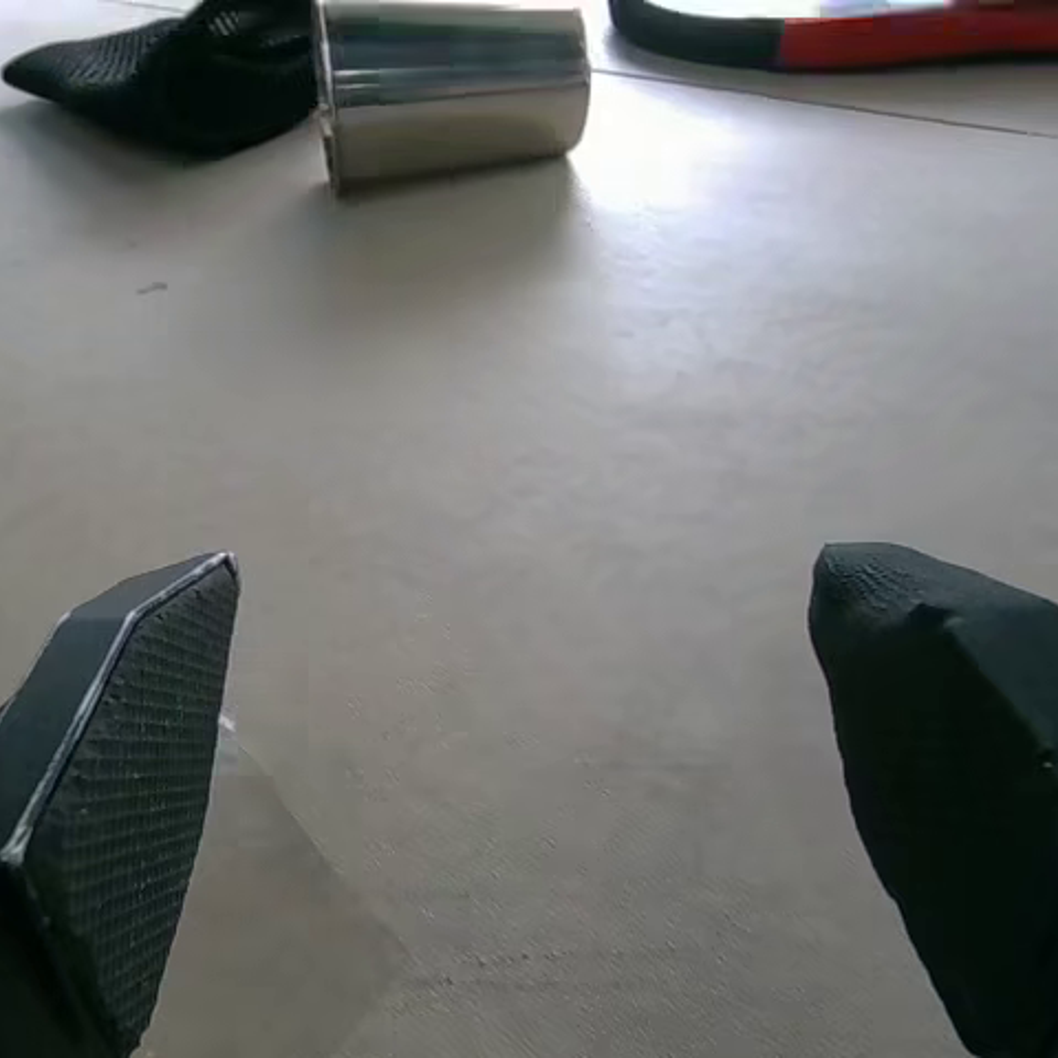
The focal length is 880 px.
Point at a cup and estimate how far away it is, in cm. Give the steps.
Position in the image: (450, 89)
Edge pixels: (317, 97), (590, 83)
Size in pixels = sqrt((590 - 317)^2 + (97 - 83)^2) = 273 px
True size ≈ 7.9 cm
Depth = focal length * true size / size in pixels = 880 * 7.9 / 273 = 25.5 cm
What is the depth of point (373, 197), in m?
0.26
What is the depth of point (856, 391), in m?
0.17
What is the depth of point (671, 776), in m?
0.12
